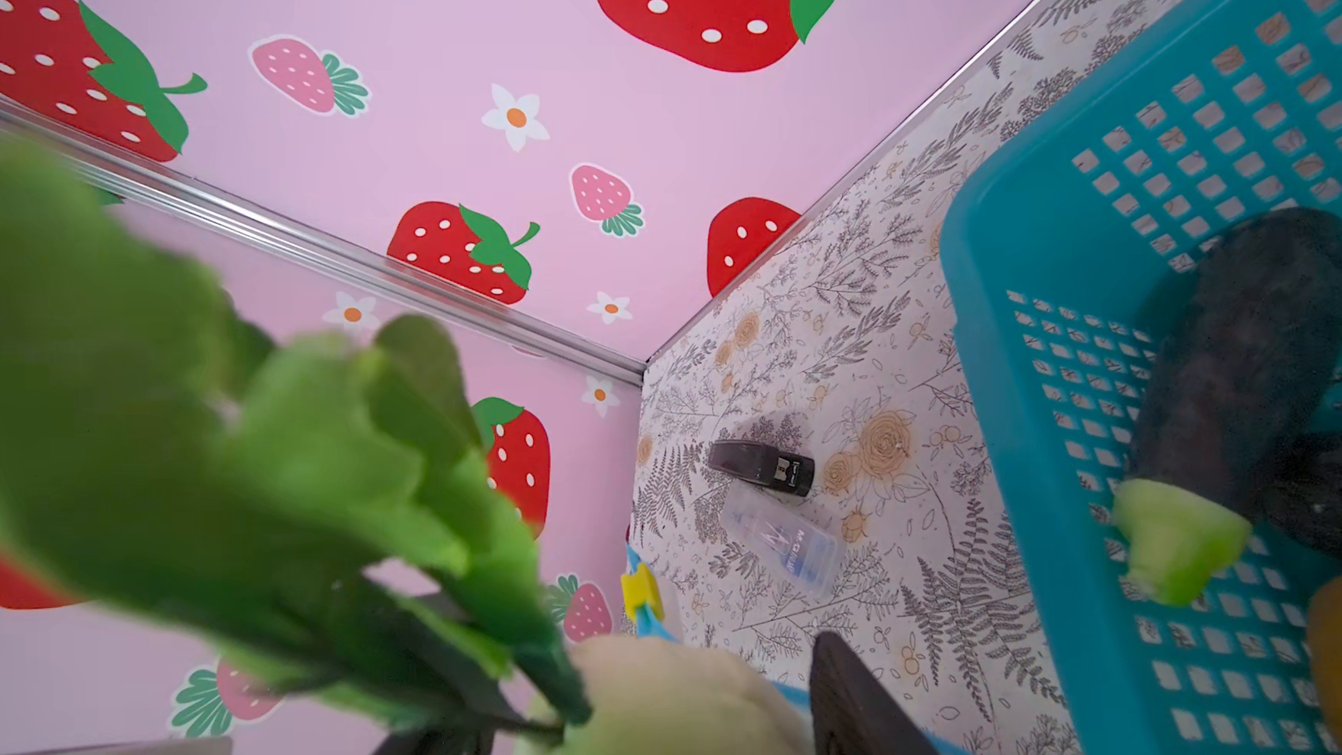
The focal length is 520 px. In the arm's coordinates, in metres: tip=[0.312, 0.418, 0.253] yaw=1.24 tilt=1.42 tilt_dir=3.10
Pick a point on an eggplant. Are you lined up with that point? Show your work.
Eggplant: at (1249, 354)
Where the gripper would land if lowered straight down: (1065, 741)
Offset right in the image ≈ 0.085 m
Offset up in the image ≈ 0.086 m
Image right, in the arm's axes = (cos(yaw), sin(yaw)) = (cos(1.24), sin(1.24)) = (0.325, 0.946)
Image up, in the arm's axes = (-sin(yaw), cos(yaw)) = (-0.946, 0.325)
Move = offset right × image right + offset up × image up = 0.085 × (0.325, 0.946) + 0.086 × (-0.946, 0.325) = (-0.054, 0.108) m
Target = tip + move = (0.312, 0.418) + (-0.054, 0.108) = (0.258, 0.526) m
Length of the move = √((-0.054)² + 0.108²) = 0.121 m
Lined up (within 0.02 m)? 0.121 ≥ 0.02, so no
